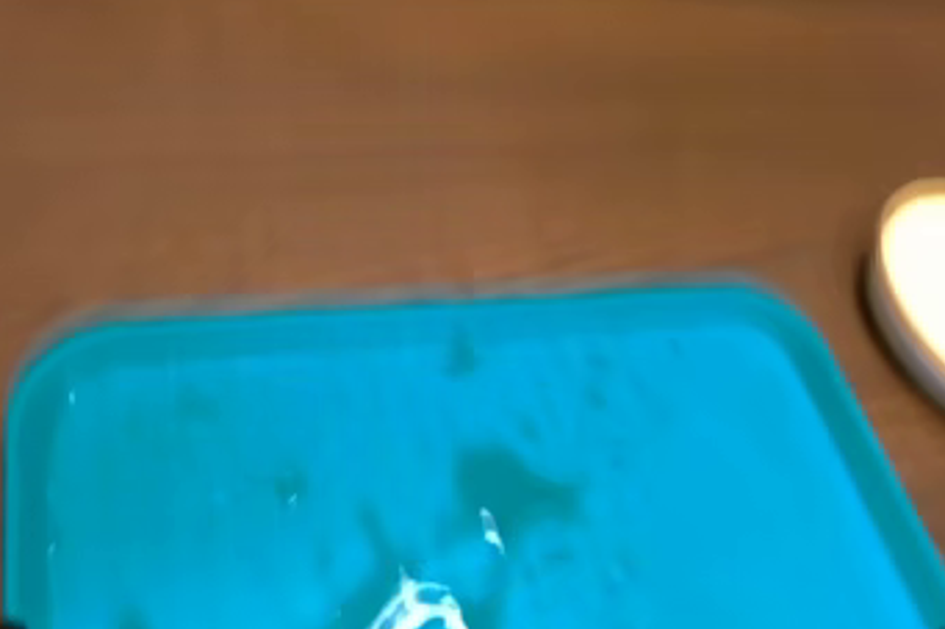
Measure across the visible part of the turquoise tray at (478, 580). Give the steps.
Physical span ≈ 41.4 cm
Edges: (6, 566), (940, 566)
Apparent span = 940 - 6 = 934 px
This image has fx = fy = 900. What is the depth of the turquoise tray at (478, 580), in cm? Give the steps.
Depth = focal length * physical span / apparent span = 900 * 41.4 / 934 = 39.9 cm
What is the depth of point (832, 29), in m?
0.729
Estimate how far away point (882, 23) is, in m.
0.755
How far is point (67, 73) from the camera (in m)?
0.491
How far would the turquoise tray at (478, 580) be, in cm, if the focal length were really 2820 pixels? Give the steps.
Depth = focal length * physical span / apparent span = 2820 * 41.4 / 934 = 125.0 cm
